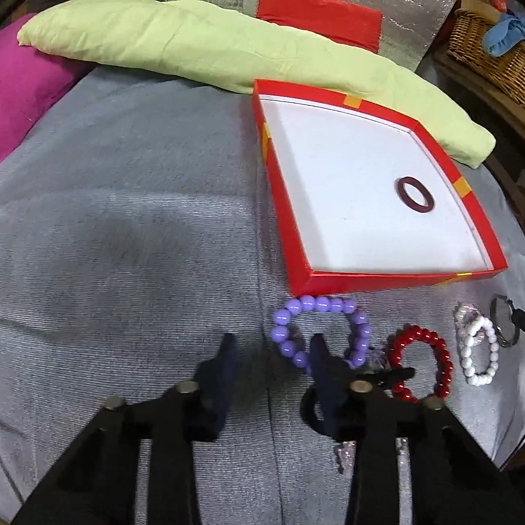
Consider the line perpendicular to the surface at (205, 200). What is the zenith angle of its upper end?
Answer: About 0°
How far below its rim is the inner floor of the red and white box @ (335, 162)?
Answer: About 2.3 cm
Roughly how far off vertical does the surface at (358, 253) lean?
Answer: About 88°
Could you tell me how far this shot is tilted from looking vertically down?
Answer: About 32°
